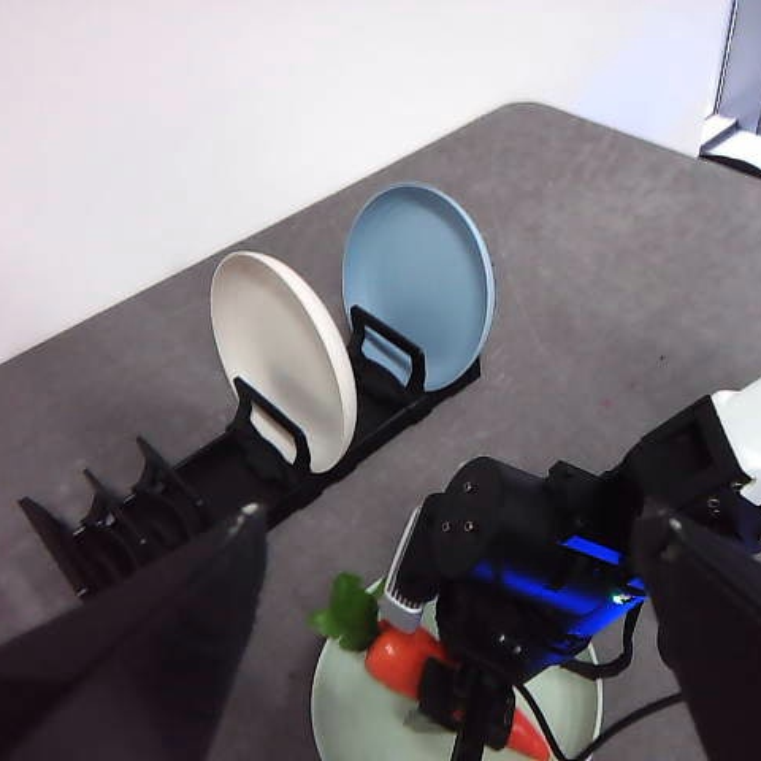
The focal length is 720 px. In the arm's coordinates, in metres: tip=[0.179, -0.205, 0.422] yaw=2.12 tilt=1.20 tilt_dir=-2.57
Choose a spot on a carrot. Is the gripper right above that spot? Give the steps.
Carrot: at (408, 653)
Spot straight below the gripper: below the image
Offset right in the image ≈ -0.045 m
Offset up in the image ≈ 0.137 m
Image right, in the arm's axes = (cos(yaw), sin(yaw)) = (cos(2.12), sin(2.12)) = (-0.522, 0.853)
Image up, in the arm's axes = (-sin(yaw), cos(yaw)) = (-0.853, -0.522)
Move = offset right × image right + offset up × image up = -0.045 × (-0.522, 0.853) + 0.137 × (-0.853, -0.522) = (-0.093, -0.110) m
Goal = tip + move = (0.179, -0.205) + (-0.093, -0.110) = (0.086, -0.315) m
Distance to move = √((-0.093)² + (-0.110)²) = 0.144 m
Lined up (within 0.02 m)? 0.144 ≥ 0.02, so no
